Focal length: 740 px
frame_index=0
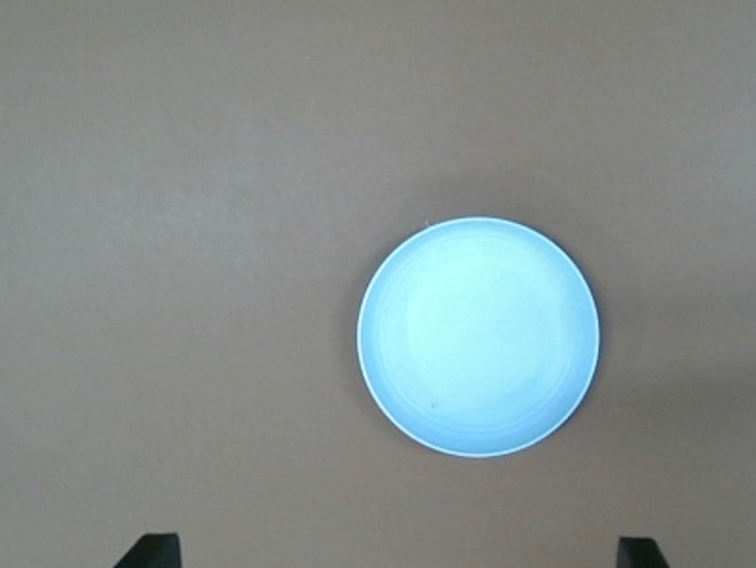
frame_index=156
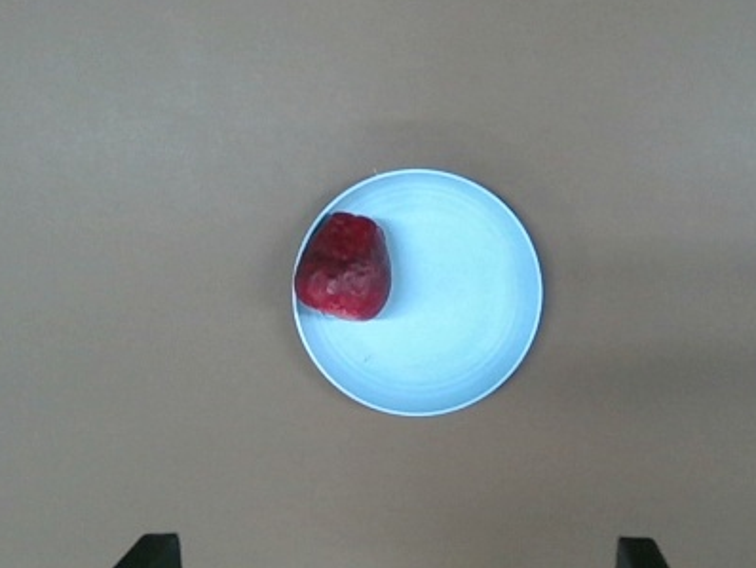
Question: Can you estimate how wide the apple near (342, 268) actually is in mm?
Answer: 63mm

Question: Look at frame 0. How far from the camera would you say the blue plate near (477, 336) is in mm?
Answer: 626mm

